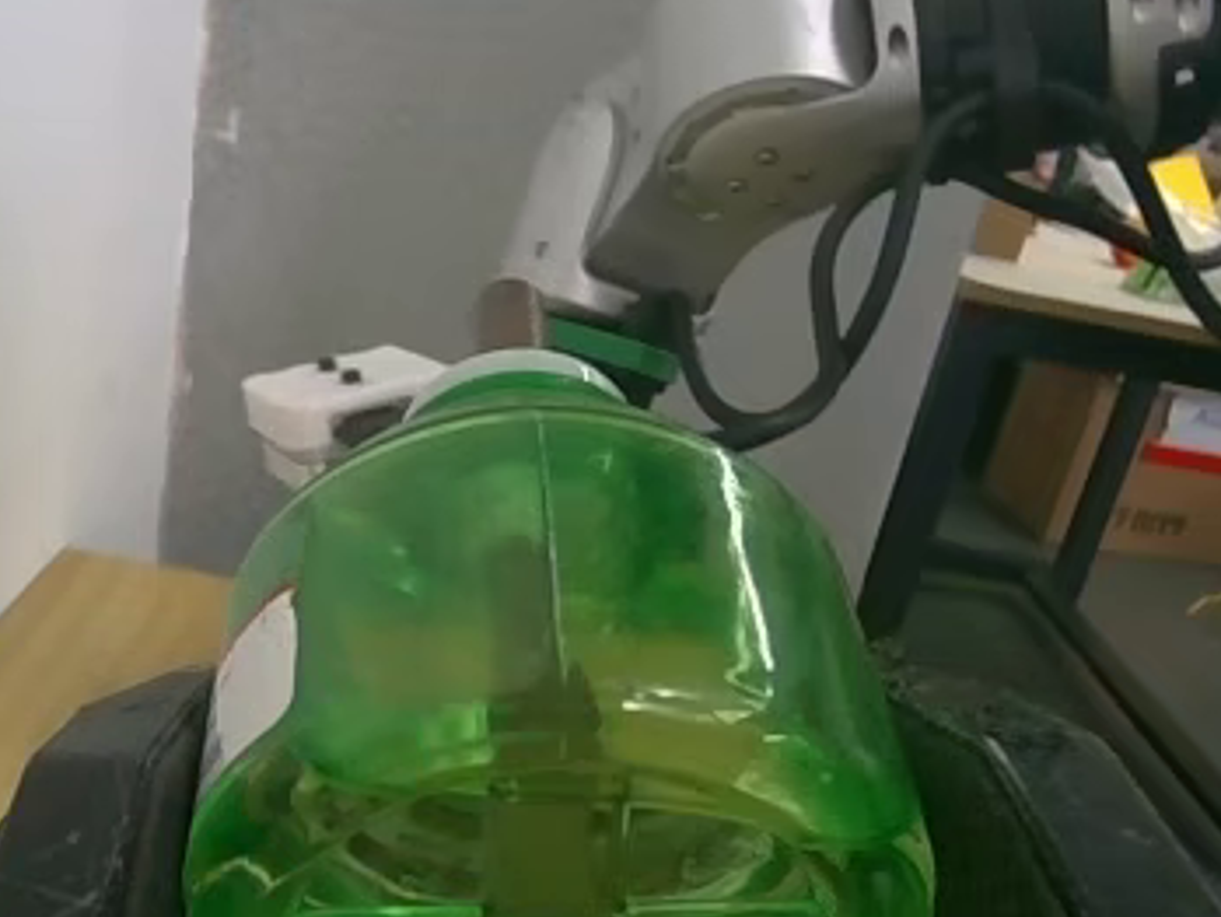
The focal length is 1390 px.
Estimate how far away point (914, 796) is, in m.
0.076
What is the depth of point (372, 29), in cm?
62.7
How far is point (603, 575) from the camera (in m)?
0.075
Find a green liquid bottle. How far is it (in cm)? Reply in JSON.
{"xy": [561, 852], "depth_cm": 7.2}
